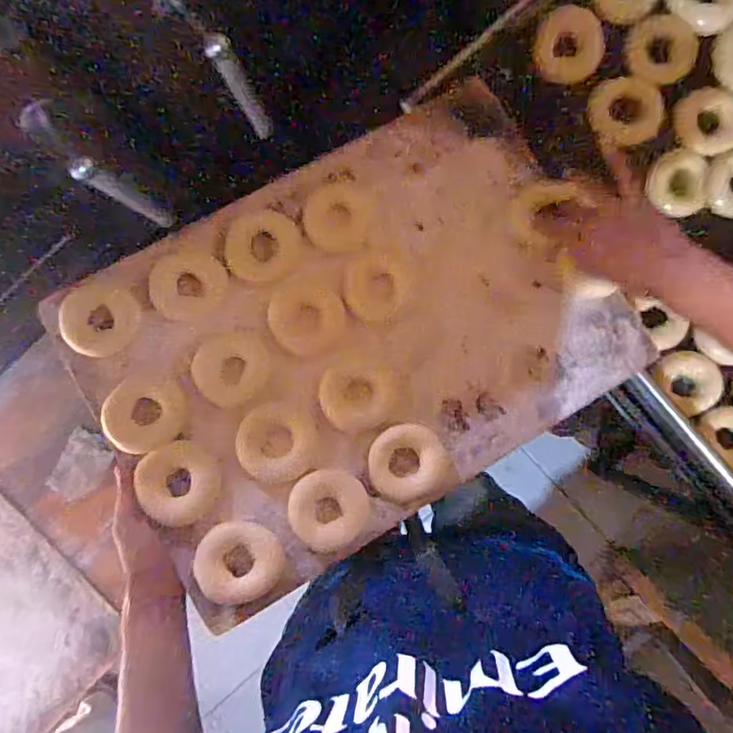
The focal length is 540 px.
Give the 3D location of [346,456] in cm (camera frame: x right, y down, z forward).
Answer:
(-2.3, 10.2, 61.5)

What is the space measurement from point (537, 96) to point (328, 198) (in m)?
0.348

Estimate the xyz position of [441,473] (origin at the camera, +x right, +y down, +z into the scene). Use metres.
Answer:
(0.086, 0.123, 0.620)

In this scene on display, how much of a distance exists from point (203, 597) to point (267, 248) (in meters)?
0.399

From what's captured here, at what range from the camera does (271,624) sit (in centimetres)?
59.0

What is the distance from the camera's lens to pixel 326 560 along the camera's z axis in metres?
0.604

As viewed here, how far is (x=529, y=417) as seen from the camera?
0.646 m

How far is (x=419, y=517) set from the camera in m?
0.612

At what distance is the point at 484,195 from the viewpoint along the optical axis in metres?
0.678

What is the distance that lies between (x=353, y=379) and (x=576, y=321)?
0.285 meters

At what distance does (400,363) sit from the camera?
2.085 feet

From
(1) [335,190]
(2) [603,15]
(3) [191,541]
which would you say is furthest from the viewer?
(2) [603,15]

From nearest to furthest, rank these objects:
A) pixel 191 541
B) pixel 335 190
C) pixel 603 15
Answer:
1. pixel 191 541
2. pixel 335 190
3. pixel 603 15

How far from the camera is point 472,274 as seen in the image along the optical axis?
66.2 cm

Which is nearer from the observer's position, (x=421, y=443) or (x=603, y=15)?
(x=421, y=443)

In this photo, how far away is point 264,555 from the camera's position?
59.8cm

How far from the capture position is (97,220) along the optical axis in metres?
0.581

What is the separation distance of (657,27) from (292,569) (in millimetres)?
860

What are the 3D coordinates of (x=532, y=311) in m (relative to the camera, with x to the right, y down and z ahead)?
(0.204, -0.067, 0.661)

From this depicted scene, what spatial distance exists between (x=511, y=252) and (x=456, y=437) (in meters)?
0.240

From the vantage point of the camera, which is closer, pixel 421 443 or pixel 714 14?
pixel 421 443

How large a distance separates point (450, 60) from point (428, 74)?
0.034m

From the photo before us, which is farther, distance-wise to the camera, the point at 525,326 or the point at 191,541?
the point at 525,326
